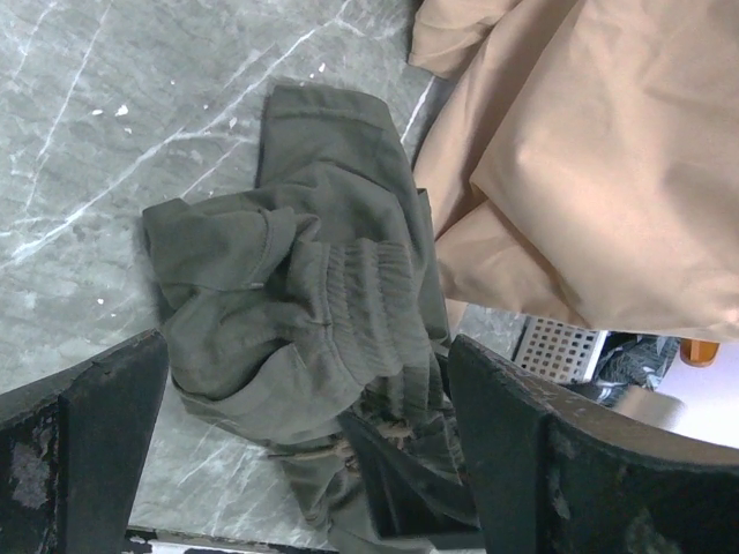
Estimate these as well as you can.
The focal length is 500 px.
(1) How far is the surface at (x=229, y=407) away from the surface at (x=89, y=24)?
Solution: 20.2 cm
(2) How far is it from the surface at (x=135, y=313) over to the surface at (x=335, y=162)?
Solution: 16.0 cm
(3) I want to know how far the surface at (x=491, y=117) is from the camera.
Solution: 40.8 cm
